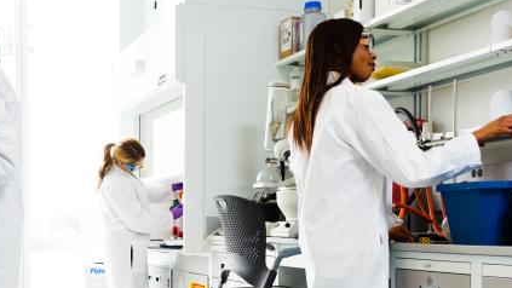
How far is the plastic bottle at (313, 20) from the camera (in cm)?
376.2
